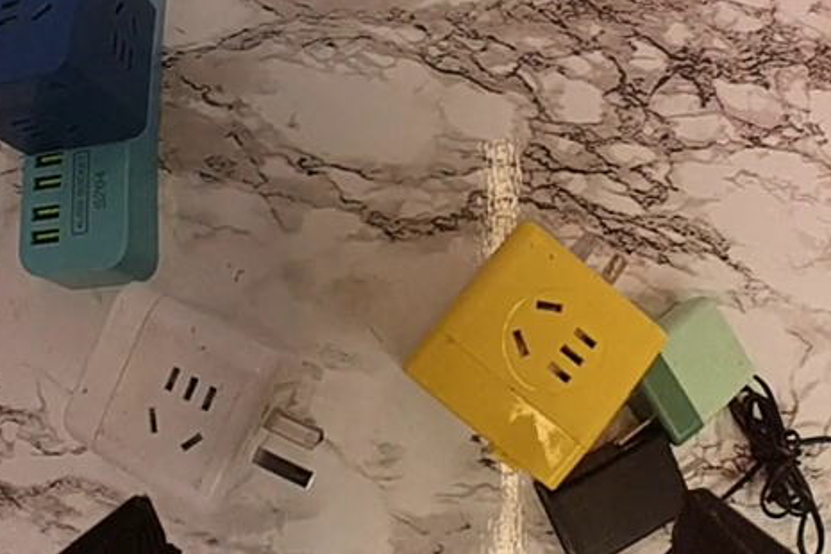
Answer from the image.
(1) Would tapping the yellow cube socket from the right move it closer to the middle of the image?
Solution: Yes.
(2) To avoid crossing, the arm entering from the image's left edge should take which object, the yellow cube socket or the green adapter at x=701, y=367?
Solution: The yellow cube socket.
(3) Which half of the photo should I crop off to remove the black adapter at x=626, y=488, left or right?
Solution: Right.
(4) If you had to nudge the black adapter at x=626, y=488 into the gripper's reach, which direction, left or right, in the camera frame would you nudge it?
Solution: Left.
